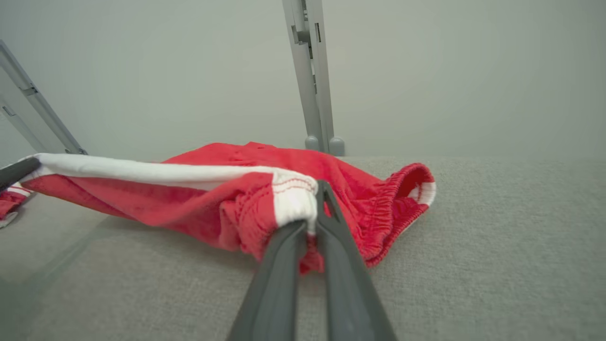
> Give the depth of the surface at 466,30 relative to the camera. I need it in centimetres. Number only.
40.4
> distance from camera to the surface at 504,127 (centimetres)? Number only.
48.1
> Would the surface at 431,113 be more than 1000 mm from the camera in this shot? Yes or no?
no
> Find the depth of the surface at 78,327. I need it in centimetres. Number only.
16.6
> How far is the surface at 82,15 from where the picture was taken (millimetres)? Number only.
585
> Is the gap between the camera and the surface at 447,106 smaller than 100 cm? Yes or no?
yes
